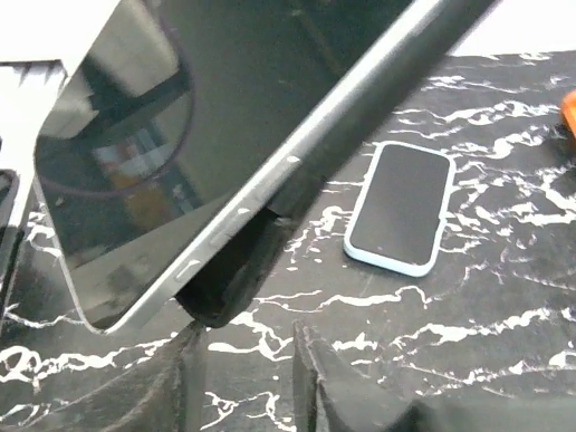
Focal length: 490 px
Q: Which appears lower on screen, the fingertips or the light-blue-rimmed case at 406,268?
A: the fingertips
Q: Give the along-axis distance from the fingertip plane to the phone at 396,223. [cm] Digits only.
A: 21.8
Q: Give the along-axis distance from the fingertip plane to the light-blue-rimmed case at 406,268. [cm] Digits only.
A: 17.3
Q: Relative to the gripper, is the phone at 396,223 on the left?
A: no
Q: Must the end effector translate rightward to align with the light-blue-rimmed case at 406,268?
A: yes
